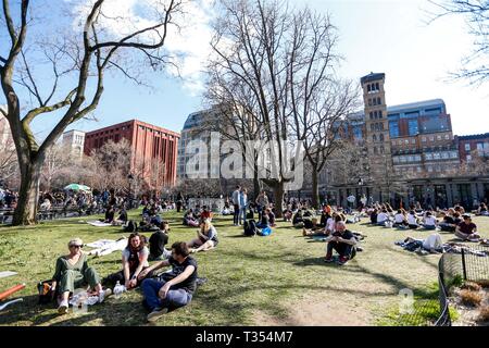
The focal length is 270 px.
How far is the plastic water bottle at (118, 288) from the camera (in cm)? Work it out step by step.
Opposite edges: (124, 285), (114, 296)
Real size ≈ 26.6 cm
Apparent size = √((124 − 114)² + (296 − 285)²) = 15 px
Distance from the camera = focal length × real size / apparent size = 270 × 26.6 / 15 = 478.8 cm
